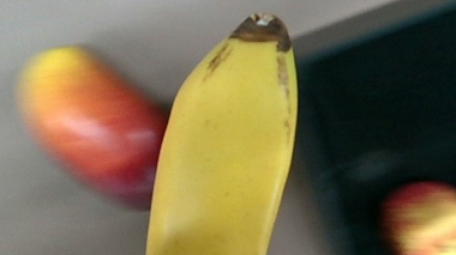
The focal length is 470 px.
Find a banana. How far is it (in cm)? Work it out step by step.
Position in the image: (229, 137)
Endpoints: (150, 211), (270, 235)
Size in the image = sqrt((270 - 150)^2 + (235 - 211)^2) = 122 px
Physical size ≈ 3.3 cm
Distance from the camera = focal length * physical size / size in the image = 470 * 3.3 / 122 = 12.7 cm
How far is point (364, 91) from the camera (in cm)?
34.6
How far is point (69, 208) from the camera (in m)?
0.340
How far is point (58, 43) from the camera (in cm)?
30.3
